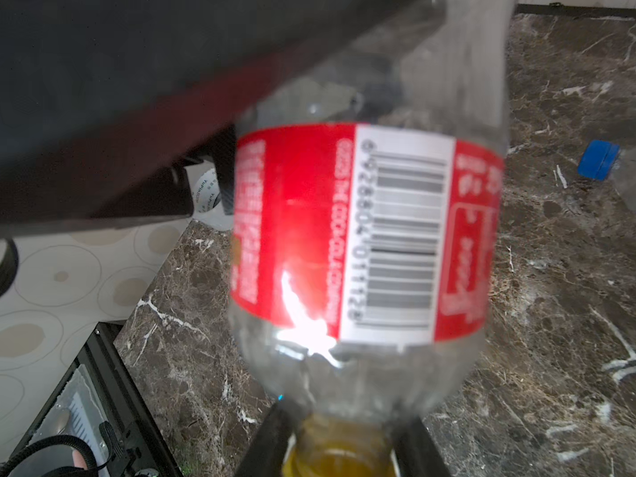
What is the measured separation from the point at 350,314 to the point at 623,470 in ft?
1.002

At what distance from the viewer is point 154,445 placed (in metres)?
0.425

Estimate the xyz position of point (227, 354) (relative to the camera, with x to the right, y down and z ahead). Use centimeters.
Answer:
(-12.2, 14.9, 41.8)

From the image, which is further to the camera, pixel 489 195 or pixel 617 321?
pixel 617 321

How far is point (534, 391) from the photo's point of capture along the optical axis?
0.795ft

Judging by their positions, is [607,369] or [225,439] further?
[225,439]

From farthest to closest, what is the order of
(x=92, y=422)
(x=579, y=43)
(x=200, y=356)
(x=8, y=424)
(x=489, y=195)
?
(x=8, y=424) > (x=92, y=422) > (x=200, y=356) > (x=579, y=43) > (x=489, y=195)

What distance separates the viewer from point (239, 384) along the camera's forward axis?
393 millimetres

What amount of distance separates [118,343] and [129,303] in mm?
89

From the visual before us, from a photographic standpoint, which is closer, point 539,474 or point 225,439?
point 539,474

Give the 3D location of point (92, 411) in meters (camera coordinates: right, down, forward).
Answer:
(-0.354, 0.257, 0.499)

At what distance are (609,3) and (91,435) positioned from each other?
2.949ft

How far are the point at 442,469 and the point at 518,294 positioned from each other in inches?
10.55

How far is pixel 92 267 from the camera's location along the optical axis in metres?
0.540

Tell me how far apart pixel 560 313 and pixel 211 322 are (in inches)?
16.79

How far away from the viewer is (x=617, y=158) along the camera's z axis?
0.237m

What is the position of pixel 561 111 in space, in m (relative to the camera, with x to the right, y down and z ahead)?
(0.266, -0.130, 0.308)

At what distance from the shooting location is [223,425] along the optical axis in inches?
15.10

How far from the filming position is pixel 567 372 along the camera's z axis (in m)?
0.236

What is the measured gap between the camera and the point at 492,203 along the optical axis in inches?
2.53

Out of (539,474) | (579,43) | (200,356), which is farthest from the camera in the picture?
(200,356)

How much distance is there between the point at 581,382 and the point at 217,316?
42.6 cm

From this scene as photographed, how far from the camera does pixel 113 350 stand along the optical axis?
0.537 metres
